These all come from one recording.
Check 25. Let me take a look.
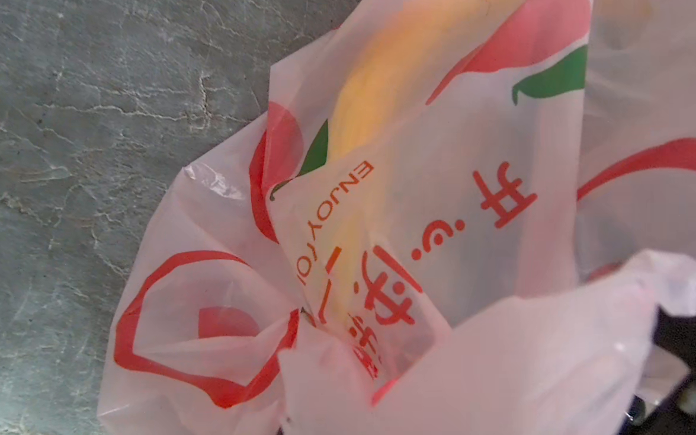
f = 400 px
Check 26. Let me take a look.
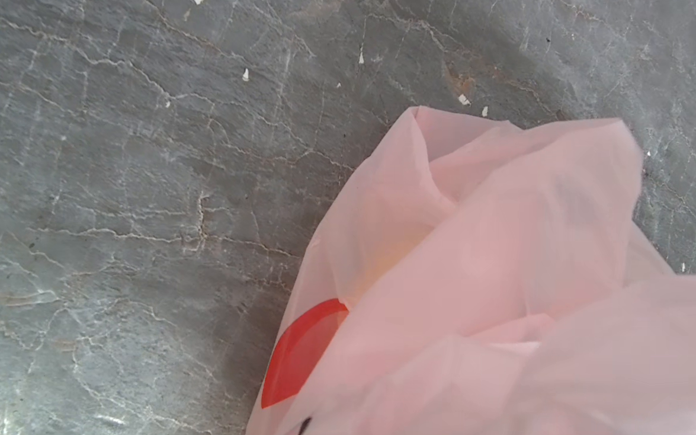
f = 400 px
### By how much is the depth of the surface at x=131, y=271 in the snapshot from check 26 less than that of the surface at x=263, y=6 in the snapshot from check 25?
2.7 centimeters.

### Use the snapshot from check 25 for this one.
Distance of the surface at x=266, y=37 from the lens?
Approximately 17.0 centimeters.

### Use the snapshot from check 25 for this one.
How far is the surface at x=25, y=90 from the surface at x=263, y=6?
Approximately 9.5 centimeters.

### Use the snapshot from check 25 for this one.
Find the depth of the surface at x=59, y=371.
Approximately 13.0 centimeters.

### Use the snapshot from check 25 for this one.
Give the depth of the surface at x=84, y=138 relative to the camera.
Approximately 13.7 centimeters.

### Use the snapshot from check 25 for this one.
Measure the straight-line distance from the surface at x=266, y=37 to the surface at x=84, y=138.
Approximately 8.2 centimeters.

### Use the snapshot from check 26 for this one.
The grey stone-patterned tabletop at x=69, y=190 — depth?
Approximately 13.5 centimeters.

